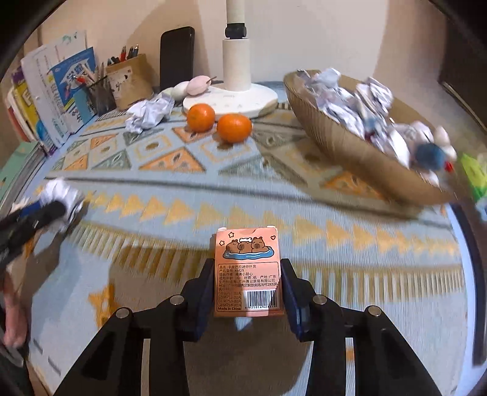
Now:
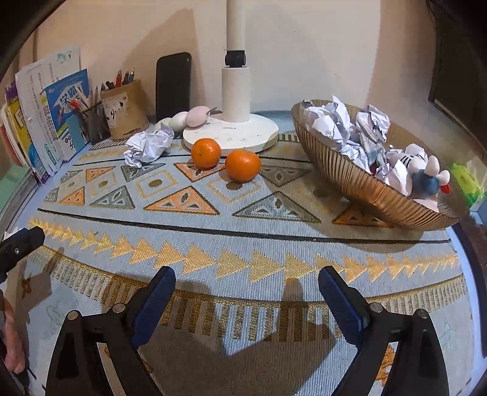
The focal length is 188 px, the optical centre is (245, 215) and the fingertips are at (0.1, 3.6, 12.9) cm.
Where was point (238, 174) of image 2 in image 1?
[228, 135]
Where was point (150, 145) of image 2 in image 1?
[150, 112]
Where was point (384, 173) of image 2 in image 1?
[379, 144]
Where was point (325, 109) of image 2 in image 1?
[320, 78]
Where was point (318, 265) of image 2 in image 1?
[298, 225]
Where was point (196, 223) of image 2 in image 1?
[183, 180]
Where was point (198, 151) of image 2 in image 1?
[192, 115]
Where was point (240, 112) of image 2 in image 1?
[240, 81]
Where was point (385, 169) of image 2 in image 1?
[381, 140]
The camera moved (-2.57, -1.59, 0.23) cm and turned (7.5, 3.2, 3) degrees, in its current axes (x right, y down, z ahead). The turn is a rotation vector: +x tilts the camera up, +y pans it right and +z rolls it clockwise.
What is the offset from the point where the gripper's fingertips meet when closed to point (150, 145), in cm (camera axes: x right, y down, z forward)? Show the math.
Same point in image 1: (150, 112)
Lens distortion: too large to triangulate
Estimated depth ≈ 22.1 cm
Right of the camera ≈ -13.1 cm
Down from the camera ≈ -9.7 cm
Offset = (right, down, depth) - fingertips = (-13.1, -9.7, 22.1) - (0.1, 3.6, 12.9) = (-13.2, -13.3, 9.2) cm
Between the fingers? no
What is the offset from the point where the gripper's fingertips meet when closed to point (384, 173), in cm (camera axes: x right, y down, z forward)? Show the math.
Same point in image 1: (379, 144)
Lens distortion: too large to triangulate
Estimated depth ≈ 16.4 cm
Right of the camera ≈ 15.5 cm
Down from the camera ≈ -4.7 cm
Offset = (right, down, depth) - fingertips = (15.5, -4.7, 16.4) - (0.1, 3.6, 12.9) = (15.4, -8.3, 3.5) cm
Between the fingers? no
